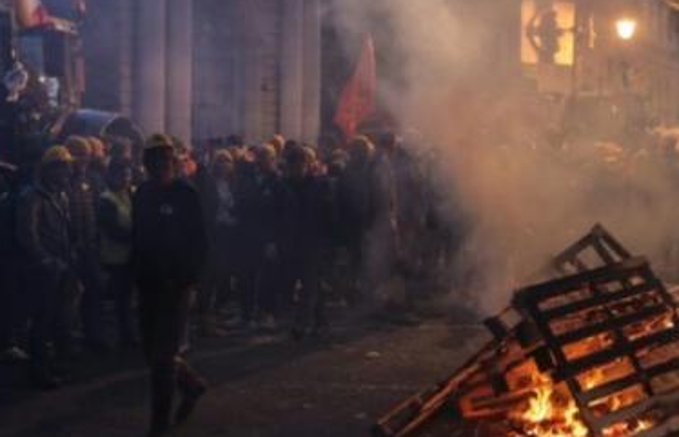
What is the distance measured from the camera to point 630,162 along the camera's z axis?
41.0ft

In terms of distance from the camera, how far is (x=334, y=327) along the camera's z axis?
895 cm

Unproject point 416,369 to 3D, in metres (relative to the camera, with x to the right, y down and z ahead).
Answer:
(0.58, 1.14, 7.36)

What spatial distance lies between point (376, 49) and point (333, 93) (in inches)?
97.2

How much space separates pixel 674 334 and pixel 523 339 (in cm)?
110

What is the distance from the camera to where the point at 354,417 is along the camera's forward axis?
6113mm

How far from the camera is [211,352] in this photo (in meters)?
7.92

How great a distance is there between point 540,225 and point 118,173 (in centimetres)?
566

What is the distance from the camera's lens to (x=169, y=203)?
217 inches

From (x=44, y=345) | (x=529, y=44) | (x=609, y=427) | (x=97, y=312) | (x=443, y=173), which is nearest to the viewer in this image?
(x=609, y=427)

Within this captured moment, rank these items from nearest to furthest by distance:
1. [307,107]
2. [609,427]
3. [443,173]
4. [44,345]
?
[609,427]
[44,345]
[443,173]
[307,107]

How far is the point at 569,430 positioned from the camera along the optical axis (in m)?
5.54

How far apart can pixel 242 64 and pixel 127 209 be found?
1416 cm

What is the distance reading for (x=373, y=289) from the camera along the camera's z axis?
9.94m

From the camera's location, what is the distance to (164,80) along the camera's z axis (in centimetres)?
1806

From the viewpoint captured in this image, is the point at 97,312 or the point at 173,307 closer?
the point at 173,307

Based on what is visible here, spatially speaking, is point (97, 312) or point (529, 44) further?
point (529, 44)

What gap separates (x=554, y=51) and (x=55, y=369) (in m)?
23.9

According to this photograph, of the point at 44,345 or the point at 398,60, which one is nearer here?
the point at 44,345

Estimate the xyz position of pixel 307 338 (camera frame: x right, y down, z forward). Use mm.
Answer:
(-278, 1041, 8444)

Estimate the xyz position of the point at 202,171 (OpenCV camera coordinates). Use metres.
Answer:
(-1.24, -0.43, 8.64)

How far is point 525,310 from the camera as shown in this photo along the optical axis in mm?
5464

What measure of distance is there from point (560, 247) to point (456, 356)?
163 inches
